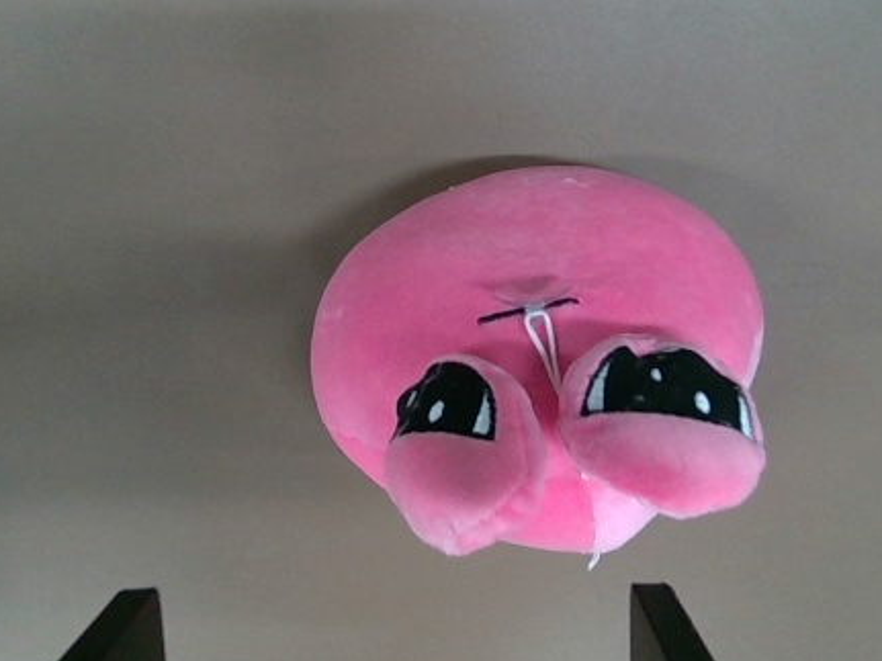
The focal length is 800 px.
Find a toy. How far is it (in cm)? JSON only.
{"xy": [535, 350], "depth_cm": 25.8}
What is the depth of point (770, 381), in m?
0.41
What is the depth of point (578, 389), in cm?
23.6
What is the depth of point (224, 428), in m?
0.43
